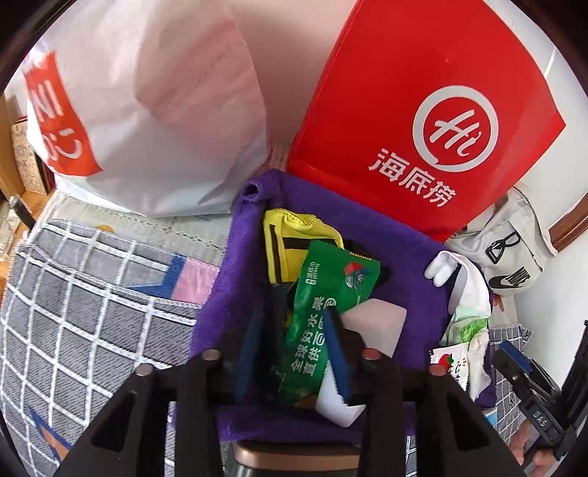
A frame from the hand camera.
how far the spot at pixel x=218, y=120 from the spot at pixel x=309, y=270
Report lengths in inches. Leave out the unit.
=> 4.4
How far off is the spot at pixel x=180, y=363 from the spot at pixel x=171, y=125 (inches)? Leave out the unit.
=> 6.0
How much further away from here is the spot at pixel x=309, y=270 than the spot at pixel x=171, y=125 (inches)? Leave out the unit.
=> 2.2
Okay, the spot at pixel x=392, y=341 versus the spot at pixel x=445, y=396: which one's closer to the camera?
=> spot at pixel x=445, y=396
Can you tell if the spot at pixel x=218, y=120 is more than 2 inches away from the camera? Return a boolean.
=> True
